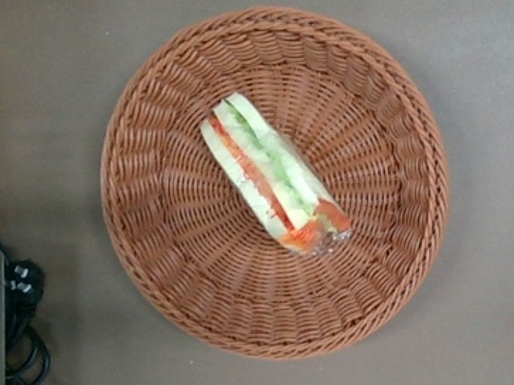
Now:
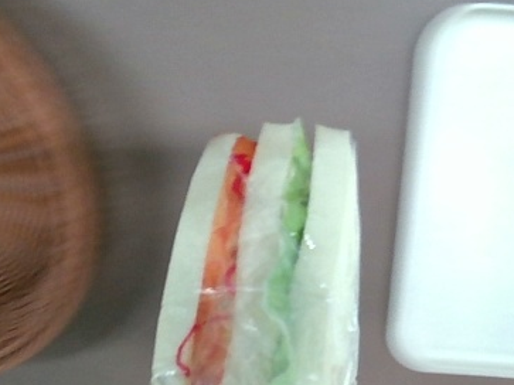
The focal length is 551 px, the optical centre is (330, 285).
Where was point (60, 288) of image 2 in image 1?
[408, 270]
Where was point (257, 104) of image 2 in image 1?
out of view
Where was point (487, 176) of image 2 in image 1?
out of view
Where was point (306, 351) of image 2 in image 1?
out of view
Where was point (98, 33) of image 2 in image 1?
[449, 73]
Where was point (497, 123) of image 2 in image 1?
out of view
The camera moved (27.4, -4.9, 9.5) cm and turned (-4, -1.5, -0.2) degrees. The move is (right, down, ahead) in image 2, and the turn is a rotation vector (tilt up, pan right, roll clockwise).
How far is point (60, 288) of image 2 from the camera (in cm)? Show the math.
In image 1: (408, 270)
Lens distortion: small
Without the rotation = (408, 270) rotated by (4, 1.5, 0.2) degrees = (423, 232)
Shift in x = 423 - 60 = 363 px
Pixels from centre = 423 - 330 = 93 px
Depth = (focal length · move right - pixels from centre · move ahead) / shift = (551 · 27.4 - 93 · 9.5) / 363 = (15097.4 - 883.5) / 363 = 14213.9 / 363 = 39.2 cm
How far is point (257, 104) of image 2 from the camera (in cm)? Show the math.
In image 1: out of view, so can't triangulate
Depth by eye ≈ 37.9 cm
